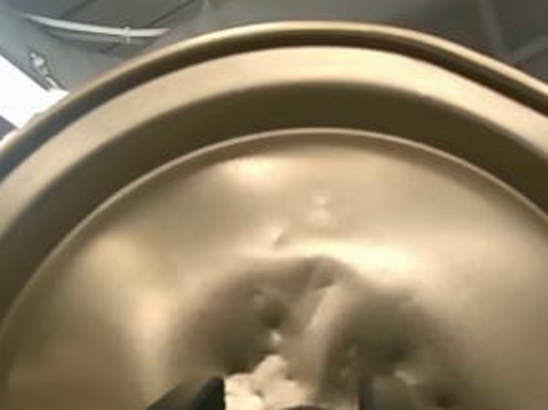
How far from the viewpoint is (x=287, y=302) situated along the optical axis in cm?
14.3

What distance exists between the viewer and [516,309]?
137mm

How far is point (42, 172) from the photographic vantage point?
0.148 meters

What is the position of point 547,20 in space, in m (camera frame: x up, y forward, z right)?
(0.457, 1.769, 0.670)

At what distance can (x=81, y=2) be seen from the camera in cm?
170.2

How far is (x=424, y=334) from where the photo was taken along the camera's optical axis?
0.138 metres

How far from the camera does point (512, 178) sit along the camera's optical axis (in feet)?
0.467

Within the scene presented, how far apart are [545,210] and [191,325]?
7.2 centimetres

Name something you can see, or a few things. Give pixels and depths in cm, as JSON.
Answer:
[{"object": "lid", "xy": [321, 208], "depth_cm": 14.8}]

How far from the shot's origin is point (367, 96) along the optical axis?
146 millimetres

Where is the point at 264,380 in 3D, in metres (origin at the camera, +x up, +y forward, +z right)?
(-0.033, 0.141, -0.002)

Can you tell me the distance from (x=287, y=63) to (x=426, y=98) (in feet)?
0.093

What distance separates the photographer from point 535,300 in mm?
138

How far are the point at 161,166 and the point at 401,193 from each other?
4.8 cm

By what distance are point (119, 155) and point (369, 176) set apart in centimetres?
4.9
